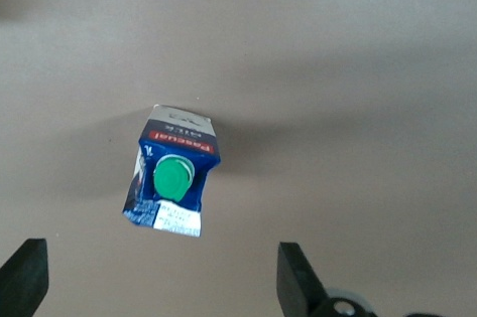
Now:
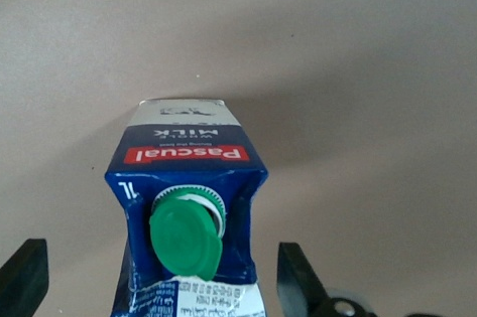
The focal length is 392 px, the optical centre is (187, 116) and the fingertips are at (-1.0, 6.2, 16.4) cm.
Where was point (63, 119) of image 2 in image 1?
[100, 101]
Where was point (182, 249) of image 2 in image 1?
[168, 185]
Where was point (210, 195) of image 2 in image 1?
[189, 164]
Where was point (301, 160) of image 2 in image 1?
[252, 172]
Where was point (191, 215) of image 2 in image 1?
[177, 171]
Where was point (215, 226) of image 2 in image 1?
[187, 180]
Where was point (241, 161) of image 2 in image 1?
[209, 152]
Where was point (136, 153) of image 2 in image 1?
[155, 134]
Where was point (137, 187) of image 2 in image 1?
[153, 150]
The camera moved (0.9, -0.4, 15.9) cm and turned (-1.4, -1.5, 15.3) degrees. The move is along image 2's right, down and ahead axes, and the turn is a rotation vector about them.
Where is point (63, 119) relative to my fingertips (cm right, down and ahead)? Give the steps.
Same point in image 1: (100, 101)
Lens distortion: small
With the camera's turn undone = (100, 101) rotated by (1.4, 1.5, -15.3) degrees = (108, 114)
Disparity in x = 108 − 63 = 45 px
Pixels from centre = 108 − 187 = -79 px
Depth = (focal length × move right − pixels from centre × move ahead) ÷ disparity = (392 × 0.9 − (-79) × 15.9) ÷ 45 = (352.8 − (-1256.1)) ÷ 45 = 1608.9 ÷ 45 = 35.8 cm
Right of the camera = (x − centre x) × depth ÷ focal length = (63 − 187) × 35.8 ÷ 392 = -11.3 cm
Down from the camera = (y − centre y) × depth ÷ focal length = (119 − 116) × 35.8 ÷ 392 = 0.3 cm
Offset = (right, down, depth) − fingertips = (-11.3, 0.3, 35.8) − (-1.0, 6.2, 16.4) = (-10.3, -5.9, 19.4) cm
Would closing now pinch that exact spot? no
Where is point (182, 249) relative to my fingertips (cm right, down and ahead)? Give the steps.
Same point in image 1: (168, 185)
Lens distortion: small
With the camera's turn undone = (168, 185) rotated by (1.4, 1.5, -15.3) degrees = (196, 176)
Disparity in y = 176 − 249 = -73 px
Pixels from centre = 176 − 116 = 60 px
Depth = (focal length × move down − pixels from centre × move ahead) ÷ disparity = (392 × (-0.4) − 60 × 15.9) ÷ (-73) = (-156.8 − 954) ÷ (-73) = -1110.8 ÷ (-73) = 15.2 cm
Right of the camera = (x − centre x) × depth ÷ focal length = (182 − 187) × 15.2 ÷ 392 = -0.2 cm
Down from the camera = (y − centre y) × depth ÷ focal length = (249 − 116) × 15.2 ÷ 392 = 5.2 cm
Offset = (right, down, depth) − fingertips = (-0.2, 5.2, 15.2) − (-1.0, 6.2, 16.4) = (0.8, -1.0, -1.2) cm
Would closing now pinch that exact spot? maybe
